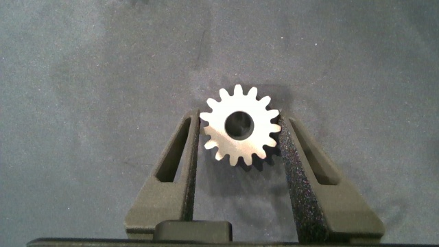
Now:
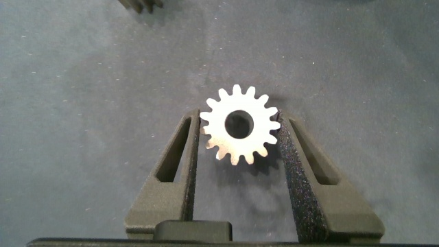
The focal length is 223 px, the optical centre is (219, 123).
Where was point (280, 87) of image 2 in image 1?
[278, 72]
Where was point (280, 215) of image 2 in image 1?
[280, 213]
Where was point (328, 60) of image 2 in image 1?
[333, 41]
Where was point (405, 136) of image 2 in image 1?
[418, 125]
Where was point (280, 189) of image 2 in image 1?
[279, 185]
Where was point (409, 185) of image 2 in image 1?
[422, 179]
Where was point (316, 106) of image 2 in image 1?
[319, 93]
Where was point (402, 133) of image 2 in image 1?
[415, 122]
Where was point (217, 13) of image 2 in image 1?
out of view
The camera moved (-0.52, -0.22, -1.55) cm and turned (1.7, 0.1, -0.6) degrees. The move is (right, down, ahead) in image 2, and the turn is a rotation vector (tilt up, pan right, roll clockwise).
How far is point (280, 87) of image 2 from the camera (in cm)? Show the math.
In image 1: (278, 72)
Lens distortion: small
With the camera's turn undone = (278, 72) rotated by (-1.7, -0.1, 0.6) degrees = (278, 80)
Parallax in y = 80 - 87 = -7 px, too small to triangulate
Estimated depth ≈ 15.4 cm
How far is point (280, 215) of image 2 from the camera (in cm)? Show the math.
In image 1: (280, 213)
Lens distortion: small
With the camera's turn undone = (280, 213) rotated by (-1.7, -0.1, 0.6) degrees = (279, 221)
Parallax in y = 221 - 215 = 6 px, too small to triangulate
Estimated depth ≈ 15.9 cm
